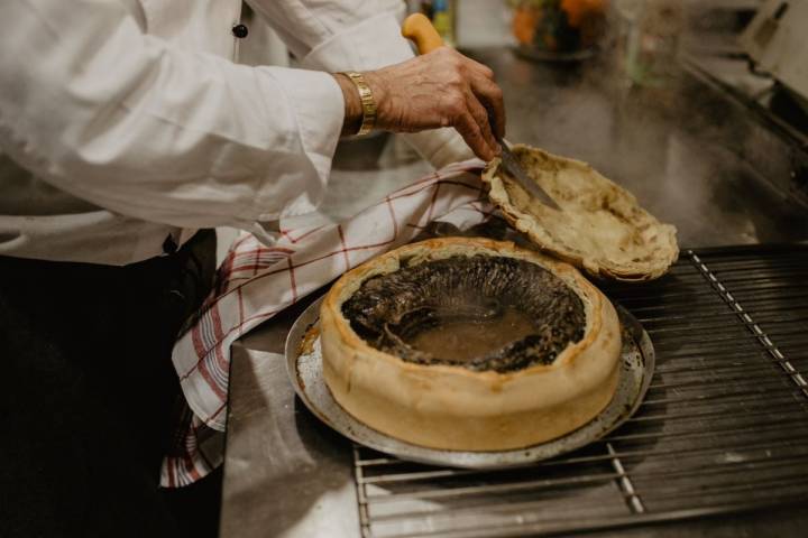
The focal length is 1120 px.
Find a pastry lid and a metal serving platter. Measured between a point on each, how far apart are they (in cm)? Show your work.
Pastry lid: at (584, 219), depth ≈ 114.5 cm
Metal serving platter: at (460, 458), depth ≈ 87.8 cm
Difference in the image plane ≈ 24.3 cm
Depth difference = 114.5 - 87.8 = 26.7 cm
Distance = √(difference in the image plane² + depth difference²) = √(24.3² + 26.7²) = 36.1 cm
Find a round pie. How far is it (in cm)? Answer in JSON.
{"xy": [468, 345], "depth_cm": 93.3}
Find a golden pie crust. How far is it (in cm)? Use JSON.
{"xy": [461, 388], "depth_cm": 87.0}
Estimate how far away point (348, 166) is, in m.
1.541
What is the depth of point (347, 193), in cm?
145.8
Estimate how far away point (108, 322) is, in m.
1.051
